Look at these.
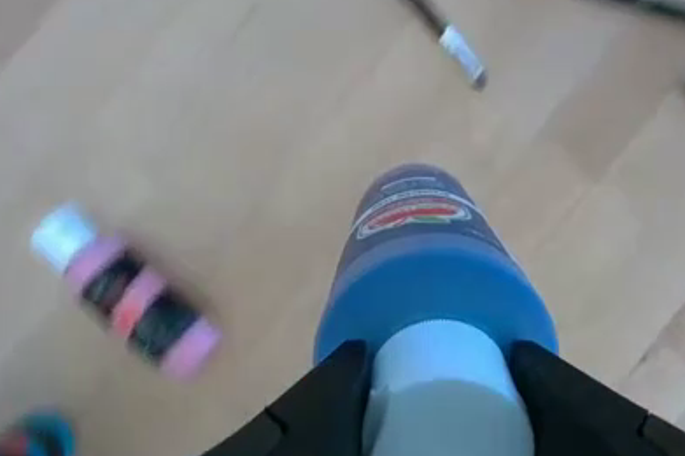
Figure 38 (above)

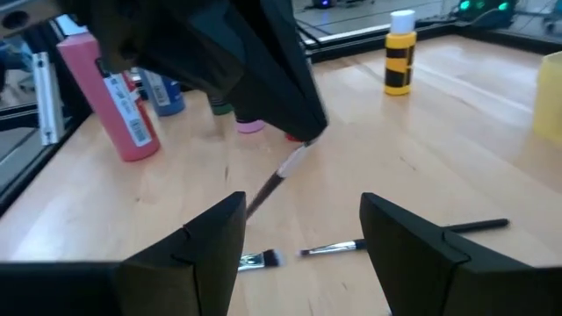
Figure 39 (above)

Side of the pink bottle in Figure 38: left.
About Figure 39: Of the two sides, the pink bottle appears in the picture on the left.
